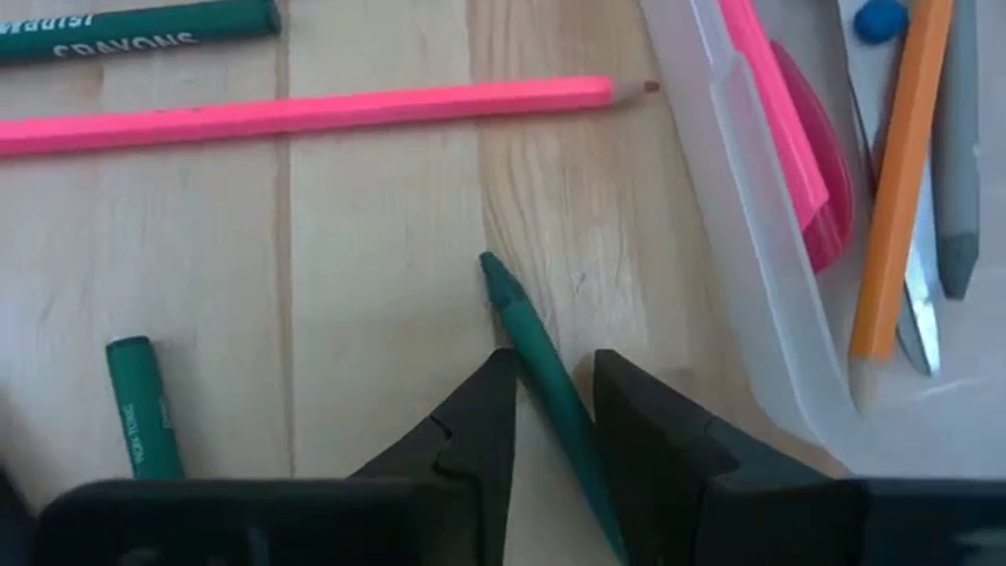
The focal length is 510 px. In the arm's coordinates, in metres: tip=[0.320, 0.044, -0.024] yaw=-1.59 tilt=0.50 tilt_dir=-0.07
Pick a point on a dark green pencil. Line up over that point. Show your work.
Dark green pencil: at (527, 332)
Going straight down, the gripper lands at: (553, 373)
Gap right in the image: about -0.007 m
Gap up in the image: about 0.008 m
Image right, in the arm's axes = (cos(yaw), sin(yaw)) = (cos(-1.59), sin(-1.59)) = (-0.019, -1.000)
Image up, in the arm's axes = (-sin(yaw), cos(yaw)) = (1.000, -0.019)
Move = gap right * image right + gap up * image up = -0.007 * (-0.019, -1.000) + 0.008 * (1.000, -0.019) = (0.008, 0.007) m
New position = tip + move = (0.320, 0.044) + (0.008, 0.007) = (0.328, 0.051) m
Distance to move = sqrt(0.008^2 + 0.007^2) = 0.011 m
Lined up before the move (within 0.02 m)? 0.011 < 0.02, so yes
